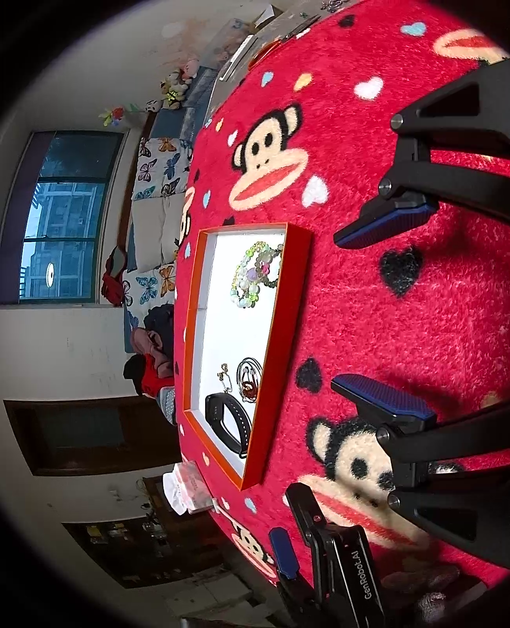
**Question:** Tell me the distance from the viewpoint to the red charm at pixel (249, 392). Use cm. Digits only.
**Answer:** 26.2

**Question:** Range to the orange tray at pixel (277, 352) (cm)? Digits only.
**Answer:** 20.7

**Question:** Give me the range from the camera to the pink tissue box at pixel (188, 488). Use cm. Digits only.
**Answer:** 40.0

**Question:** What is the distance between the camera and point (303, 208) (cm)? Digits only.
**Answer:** 20.9

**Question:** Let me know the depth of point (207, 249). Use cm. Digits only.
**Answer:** 33.6

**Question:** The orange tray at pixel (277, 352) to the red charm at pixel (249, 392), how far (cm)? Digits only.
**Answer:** 8.3

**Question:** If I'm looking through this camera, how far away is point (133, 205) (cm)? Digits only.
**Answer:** 152.8

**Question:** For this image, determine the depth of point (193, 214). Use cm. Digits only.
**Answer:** 42.9

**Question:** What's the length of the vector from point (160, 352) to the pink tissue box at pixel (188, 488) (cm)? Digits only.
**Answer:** 121.5

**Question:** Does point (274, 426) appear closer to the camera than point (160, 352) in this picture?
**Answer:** Yes.

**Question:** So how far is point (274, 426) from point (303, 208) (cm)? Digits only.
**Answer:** 22.0

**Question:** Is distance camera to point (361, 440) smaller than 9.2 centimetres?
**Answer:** No.

